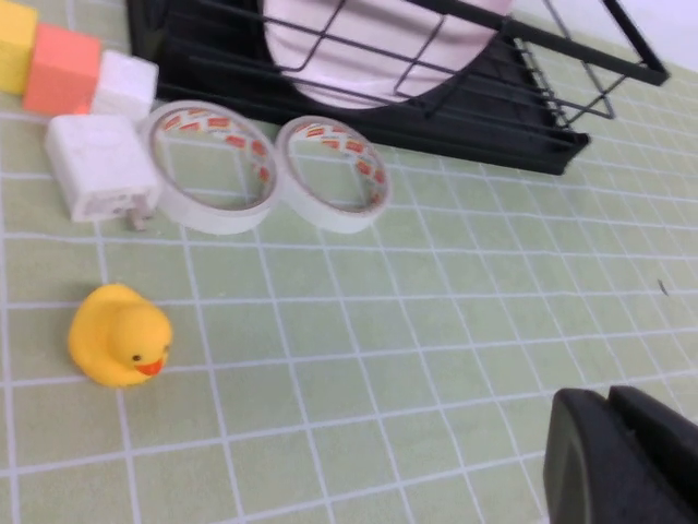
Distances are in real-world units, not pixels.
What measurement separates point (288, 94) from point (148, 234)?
163mm

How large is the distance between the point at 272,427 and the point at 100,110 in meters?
0.214

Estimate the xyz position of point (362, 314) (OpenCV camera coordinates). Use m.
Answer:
(0.011, 0.028, 0.422)

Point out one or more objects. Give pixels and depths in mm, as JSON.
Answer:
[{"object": "plate", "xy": [376, 26], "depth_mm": 475}]

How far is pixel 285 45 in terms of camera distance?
45.8 centimetres

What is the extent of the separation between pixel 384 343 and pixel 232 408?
11.4 centimetres

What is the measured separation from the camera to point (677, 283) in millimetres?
640

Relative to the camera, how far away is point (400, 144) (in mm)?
538

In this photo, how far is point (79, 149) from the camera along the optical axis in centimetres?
35.3

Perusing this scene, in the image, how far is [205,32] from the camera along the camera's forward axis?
462 mm

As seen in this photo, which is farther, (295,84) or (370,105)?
(370,105)

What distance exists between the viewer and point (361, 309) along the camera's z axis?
0.424 meters

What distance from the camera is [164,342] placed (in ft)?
1.004

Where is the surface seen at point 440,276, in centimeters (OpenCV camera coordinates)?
(6.9, 0.4, 47.9)

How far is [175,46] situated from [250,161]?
0.085m

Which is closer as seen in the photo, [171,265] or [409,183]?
[171,265]

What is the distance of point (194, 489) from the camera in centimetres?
31.1

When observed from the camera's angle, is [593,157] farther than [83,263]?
Yes
